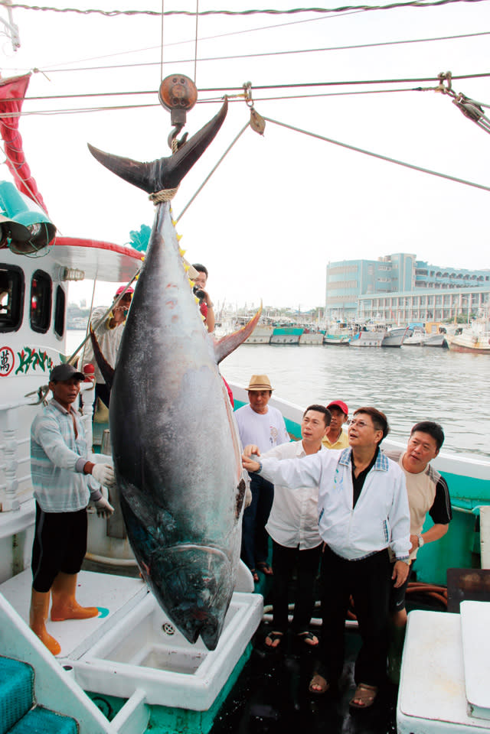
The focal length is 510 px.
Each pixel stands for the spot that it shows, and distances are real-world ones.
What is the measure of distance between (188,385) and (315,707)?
239 cm

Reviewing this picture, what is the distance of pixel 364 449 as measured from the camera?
2.73 meters

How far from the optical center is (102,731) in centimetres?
196

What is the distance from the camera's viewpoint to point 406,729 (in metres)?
1.82

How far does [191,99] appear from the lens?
1441 mm

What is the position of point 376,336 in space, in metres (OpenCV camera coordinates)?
(12.73, -3.01, 49.34)

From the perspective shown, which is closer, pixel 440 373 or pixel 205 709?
pixel 205 709

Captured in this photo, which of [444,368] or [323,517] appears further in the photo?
[444,368]

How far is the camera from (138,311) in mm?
1389

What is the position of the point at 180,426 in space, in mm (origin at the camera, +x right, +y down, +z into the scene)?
(-159, 146, 1253)

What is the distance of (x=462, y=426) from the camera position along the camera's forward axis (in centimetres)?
1380

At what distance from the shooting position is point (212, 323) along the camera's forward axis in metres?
1.98

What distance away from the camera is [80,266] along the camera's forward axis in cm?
509

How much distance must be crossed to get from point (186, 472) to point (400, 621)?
235 cm

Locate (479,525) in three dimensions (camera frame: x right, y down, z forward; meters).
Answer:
(1.69, 1.14, 3.65)

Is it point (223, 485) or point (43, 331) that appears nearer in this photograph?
point (223, 485)

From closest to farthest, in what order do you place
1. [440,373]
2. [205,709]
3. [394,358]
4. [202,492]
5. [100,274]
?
[202,492], [205,709], [100,274], [440,373], [394,358]

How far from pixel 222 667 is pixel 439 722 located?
1102 mm

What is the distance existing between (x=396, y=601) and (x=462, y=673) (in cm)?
89

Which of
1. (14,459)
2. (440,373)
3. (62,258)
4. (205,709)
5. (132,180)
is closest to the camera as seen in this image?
(132,180)

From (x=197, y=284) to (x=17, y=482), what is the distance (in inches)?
87.9

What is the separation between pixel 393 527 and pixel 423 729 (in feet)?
3.24

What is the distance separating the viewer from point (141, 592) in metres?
3.36
